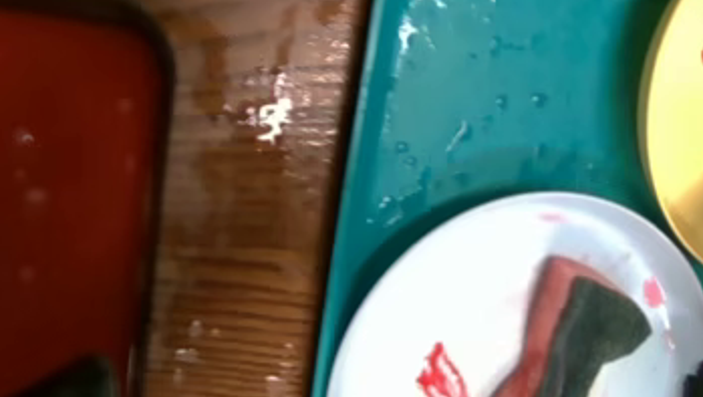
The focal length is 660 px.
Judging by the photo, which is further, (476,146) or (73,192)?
(476,146)

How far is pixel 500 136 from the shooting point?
0.28m

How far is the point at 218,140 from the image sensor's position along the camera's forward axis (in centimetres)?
26.6

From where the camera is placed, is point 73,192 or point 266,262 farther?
point 266,262

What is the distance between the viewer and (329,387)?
27.8 centimetres

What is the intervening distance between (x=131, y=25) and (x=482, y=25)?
141 millimetres

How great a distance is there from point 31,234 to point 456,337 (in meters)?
0.18

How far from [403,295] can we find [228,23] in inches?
5.32

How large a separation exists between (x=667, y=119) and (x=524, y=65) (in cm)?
7.0

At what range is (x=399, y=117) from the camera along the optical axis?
0.28 meters

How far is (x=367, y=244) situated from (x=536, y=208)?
77 mm

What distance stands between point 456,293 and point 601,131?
10.0 centimetres

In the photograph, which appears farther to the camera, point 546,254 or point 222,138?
point 546,254

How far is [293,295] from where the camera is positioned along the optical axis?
283mm

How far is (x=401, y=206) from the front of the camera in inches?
11.09

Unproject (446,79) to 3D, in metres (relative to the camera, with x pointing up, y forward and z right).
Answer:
(0.051, 0.276, 0.041)

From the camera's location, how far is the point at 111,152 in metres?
0.26

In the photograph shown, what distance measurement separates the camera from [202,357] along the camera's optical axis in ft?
0.92

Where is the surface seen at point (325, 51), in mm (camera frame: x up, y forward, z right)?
(60, 268, -10)

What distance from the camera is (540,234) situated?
11.64 inches

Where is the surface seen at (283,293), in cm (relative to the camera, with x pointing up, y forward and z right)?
(-3.9, 28.2, -2.8)
